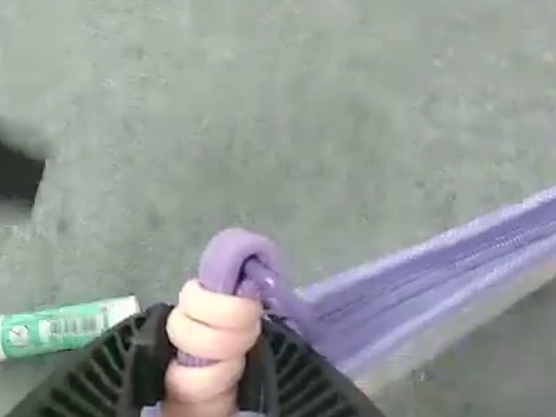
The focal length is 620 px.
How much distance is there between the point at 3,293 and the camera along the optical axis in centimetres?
29.2

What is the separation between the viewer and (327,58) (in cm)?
37.7

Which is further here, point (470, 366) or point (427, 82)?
point (427, 82)

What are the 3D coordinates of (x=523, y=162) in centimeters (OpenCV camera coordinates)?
(13.2, -2.4, 34.6)

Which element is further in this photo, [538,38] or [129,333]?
[538,38]

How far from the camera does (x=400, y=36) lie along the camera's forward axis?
1.277ft

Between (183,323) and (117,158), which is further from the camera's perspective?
(117,158)

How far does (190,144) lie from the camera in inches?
13.45

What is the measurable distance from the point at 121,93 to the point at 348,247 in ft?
0.52

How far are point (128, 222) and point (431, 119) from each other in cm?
17.7

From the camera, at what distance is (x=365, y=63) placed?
0.38m

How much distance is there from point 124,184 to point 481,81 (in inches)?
8.42

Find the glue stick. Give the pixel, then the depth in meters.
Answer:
[45,330], 0.272 meters

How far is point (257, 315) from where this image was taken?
0.12m

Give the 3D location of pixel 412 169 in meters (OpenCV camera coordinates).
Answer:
(0.072, -0.021, 0.340)

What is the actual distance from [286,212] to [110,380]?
0.22 m

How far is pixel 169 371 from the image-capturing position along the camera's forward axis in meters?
0.12

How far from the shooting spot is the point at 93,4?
39.2 cm

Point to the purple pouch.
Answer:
(455, 268)
